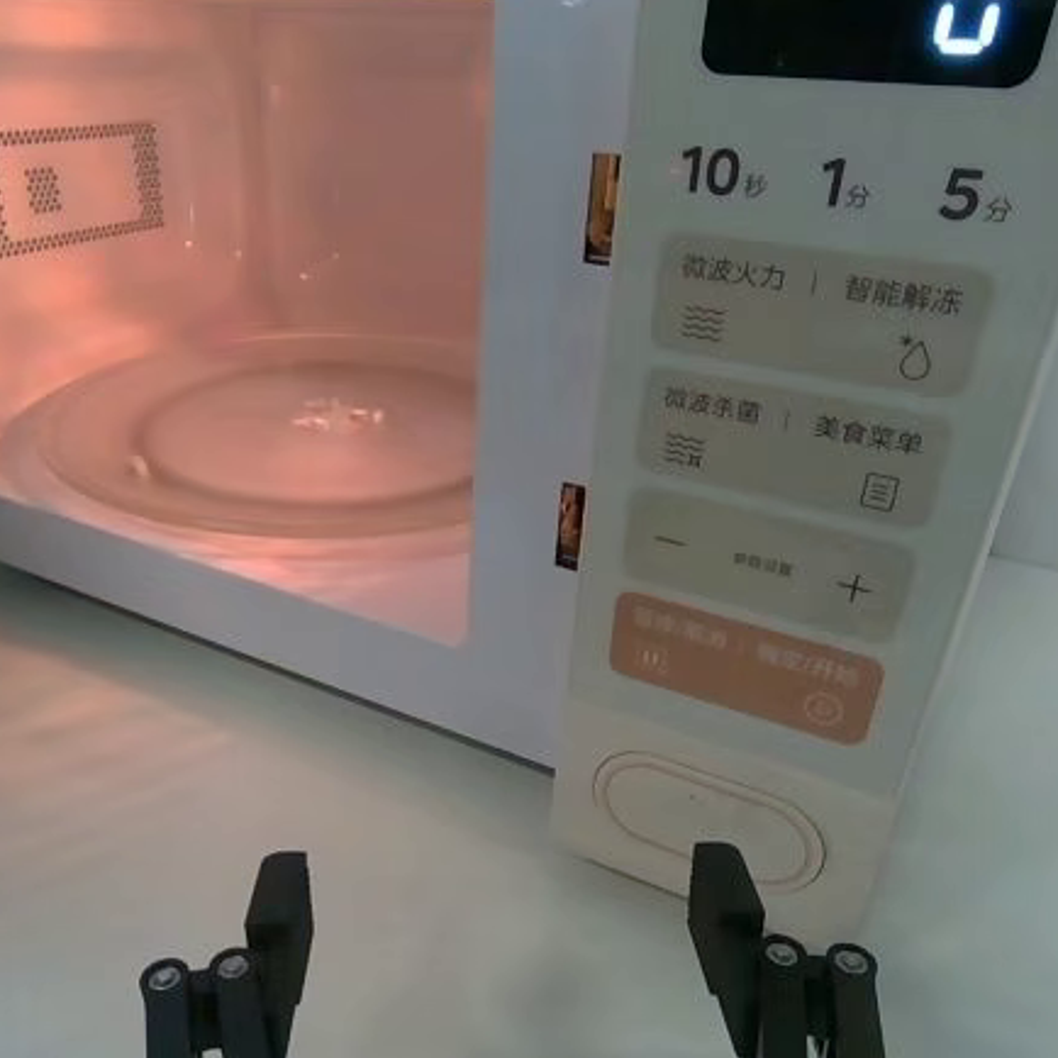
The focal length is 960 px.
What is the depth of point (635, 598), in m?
0.223
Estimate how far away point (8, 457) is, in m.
0.405
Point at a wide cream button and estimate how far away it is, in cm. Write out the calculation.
Pixel: (722, 813)
Endpoints: (594, 777), (822, 863)
Span in the image = √((822 − 594)² + (863 − 777)²) = 244 px
True span ≈ 5.9 cm
Depth = focal length × true span / span in the image = 960 × 5.9 / 244 = 23.2 cm
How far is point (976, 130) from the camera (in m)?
0.155
